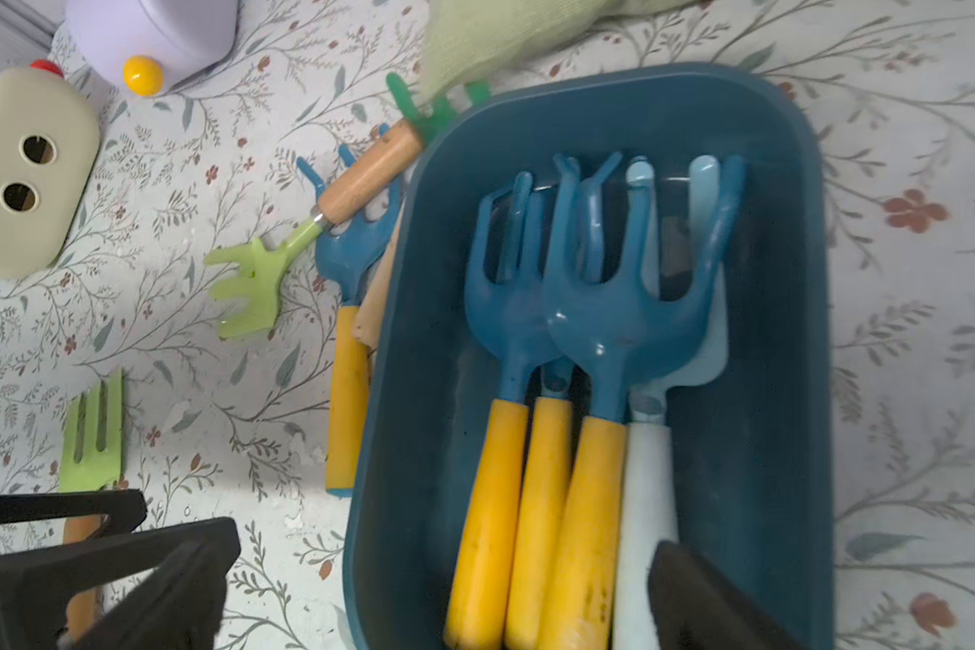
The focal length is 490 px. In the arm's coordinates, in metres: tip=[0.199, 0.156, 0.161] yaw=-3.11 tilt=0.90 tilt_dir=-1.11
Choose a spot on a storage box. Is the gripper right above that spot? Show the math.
Storage box: at (770, 398)
Where the gripper would land: (574, 527)
Offset right in the image ≈ 0.074 m
Offset up in the image ≈ 0.045 m
Image right, in the arm's axes = (cos(yaw), sin(yaw)) = (cos(-3.11), sin(-3.11)) = (-1.000, -0.032)
Image up, in the arm's axes = (-sin(yaw), cos(yaw)) = (0.032, -1.000)
Move = offset right × image right + offset up × image up = 0.074 × (-1.000, -0.032) + 0.045 × (0.032, -1.000) = (-0.073, -0.047) m
New position = tip + move = (0.199, 0.156) + (-0.073, -0.047) = (0.126, 0.109) m
Length of the move = √((-0.073)² + (-0.047)²) = 0.087 m
Lined up (within 0.02 m)? 0.087 ≥ 0.02, so no
